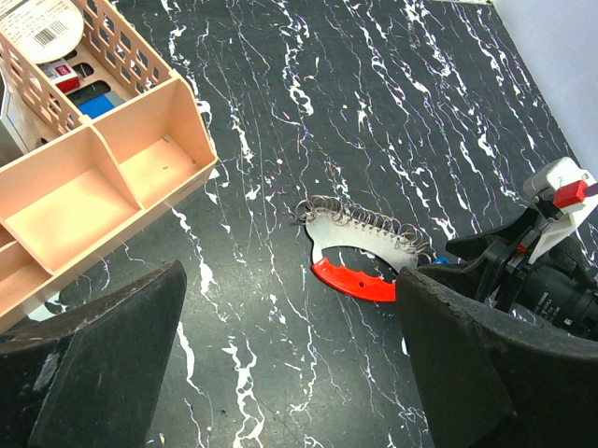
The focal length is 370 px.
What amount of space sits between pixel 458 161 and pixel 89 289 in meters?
0.496

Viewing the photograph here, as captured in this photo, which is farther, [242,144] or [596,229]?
[596,229]

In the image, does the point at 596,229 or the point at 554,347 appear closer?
the point at 554,347

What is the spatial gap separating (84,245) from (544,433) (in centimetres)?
30.5

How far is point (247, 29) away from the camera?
0.456 metres

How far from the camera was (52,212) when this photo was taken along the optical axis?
0.283 m

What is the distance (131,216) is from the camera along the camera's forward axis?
11.99 inches

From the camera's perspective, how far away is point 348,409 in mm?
352

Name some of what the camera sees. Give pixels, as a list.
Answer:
- keyring [360,252]

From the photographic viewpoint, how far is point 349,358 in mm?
369

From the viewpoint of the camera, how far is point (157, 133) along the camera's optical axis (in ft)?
1.131

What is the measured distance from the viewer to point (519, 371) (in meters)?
0.066

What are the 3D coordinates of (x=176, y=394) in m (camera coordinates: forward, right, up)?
(0.299, -0.096, -0.138)

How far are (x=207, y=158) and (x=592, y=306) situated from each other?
0.351m

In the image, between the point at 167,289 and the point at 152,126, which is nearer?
the point at 167,289

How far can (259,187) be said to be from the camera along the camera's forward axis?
1.283 ft

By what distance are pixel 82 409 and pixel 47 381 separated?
1.5 centimetres

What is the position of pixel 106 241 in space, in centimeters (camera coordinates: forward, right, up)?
(27.8, -14.2, -1.1)
